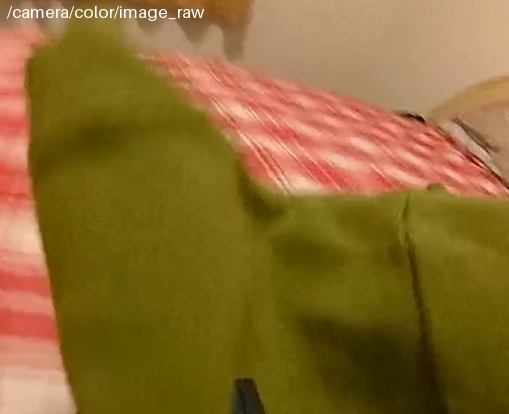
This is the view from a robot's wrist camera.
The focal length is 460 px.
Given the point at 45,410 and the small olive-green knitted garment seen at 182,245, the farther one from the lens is the point at 45,410.
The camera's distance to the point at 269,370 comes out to 0.131 meters.
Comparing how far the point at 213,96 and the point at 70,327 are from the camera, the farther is the point at 213,96.
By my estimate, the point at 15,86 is 0.680 meters from the camera.
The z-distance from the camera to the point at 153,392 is 0.087 meters.
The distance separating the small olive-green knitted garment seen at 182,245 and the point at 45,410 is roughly 0.173 meters.
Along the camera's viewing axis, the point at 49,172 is 0.115 meters out.
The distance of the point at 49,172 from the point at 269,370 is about 0.086 meters.
